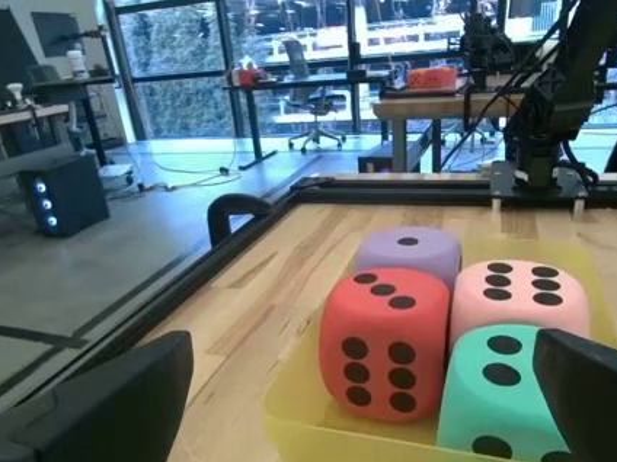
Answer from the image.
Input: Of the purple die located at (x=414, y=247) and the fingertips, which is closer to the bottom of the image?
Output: The fingertips
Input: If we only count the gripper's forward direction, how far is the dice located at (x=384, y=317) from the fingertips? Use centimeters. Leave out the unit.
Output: 15.9
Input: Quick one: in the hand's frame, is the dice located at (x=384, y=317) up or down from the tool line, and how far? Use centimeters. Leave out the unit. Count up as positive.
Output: -7.0
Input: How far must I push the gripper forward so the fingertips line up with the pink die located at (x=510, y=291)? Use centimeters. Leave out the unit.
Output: 17.8
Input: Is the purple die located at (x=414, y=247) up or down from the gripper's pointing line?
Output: down
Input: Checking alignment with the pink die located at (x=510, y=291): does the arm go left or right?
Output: right
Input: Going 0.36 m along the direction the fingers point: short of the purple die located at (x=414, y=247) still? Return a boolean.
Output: False
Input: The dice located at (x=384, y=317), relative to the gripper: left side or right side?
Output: right
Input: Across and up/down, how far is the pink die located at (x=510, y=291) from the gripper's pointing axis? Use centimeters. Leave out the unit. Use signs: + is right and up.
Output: 10.4, -6.1
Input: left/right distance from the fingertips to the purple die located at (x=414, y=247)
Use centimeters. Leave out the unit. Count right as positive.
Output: 5.7
